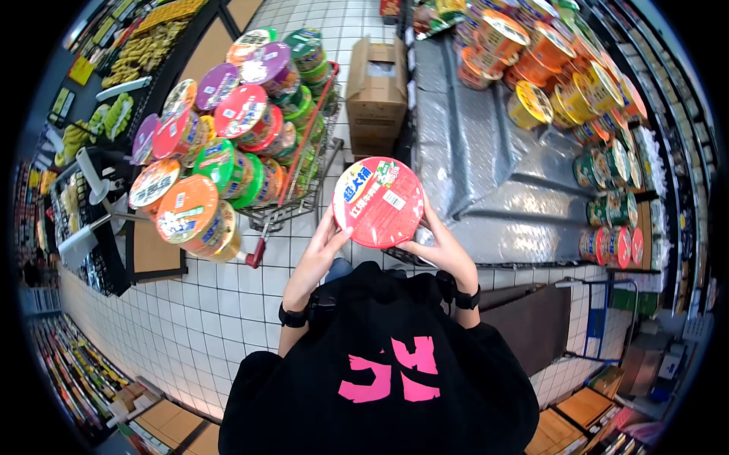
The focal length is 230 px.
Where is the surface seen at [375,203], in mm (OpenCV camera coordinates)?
(8, -34, 378)

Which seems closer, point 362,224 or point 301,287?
point 301,287

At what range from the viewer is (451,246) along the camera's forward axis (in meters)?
0.357

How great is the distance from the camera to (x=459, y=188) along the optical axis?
2.066ft

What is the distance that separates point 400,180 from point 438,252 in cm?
13.2

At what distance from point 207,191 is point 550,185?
946mm

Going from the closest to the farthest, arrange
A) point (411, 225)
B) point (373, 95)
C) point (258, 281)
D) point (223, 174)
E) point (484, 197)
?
point (411, 225)
point (223, 174)
point (484, 197)
point (373, 95)
point (258, 281)

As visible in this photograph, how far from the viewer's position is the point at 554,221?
65.1 centimetres

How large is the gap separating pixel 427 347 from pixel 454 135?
609 mm

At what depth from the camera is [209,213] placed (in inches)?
13.49

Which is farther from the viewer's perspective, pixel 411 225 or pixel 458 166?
pixel 458 166

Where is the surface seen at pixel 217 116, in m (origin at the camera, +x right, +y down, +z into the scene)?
(-0.379, -0.268, 0.445)

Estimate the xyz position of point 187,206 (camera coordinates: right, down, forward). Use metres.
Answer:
(-0.344, -0.034, 0.343)

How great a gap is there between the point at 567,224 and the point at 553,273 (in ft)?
4.327

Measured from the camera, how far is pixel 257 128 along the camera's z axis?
45.9 cm

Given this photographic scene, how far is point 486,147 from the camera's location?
63.0 cm

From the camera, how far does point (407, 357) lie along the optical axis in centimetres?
25.4

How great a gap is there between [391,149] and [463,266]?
93.6cm

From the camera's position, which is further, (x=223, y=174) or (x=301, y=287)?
(x=223, y=174)

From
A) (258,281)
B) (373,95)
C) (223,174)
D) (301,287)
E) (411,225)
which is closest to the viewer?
(301,287)

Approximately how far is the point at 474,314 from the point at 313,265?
0.299 metres

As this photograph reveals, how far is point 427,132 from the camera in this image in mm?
673

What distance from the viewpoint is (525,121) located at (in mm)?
563
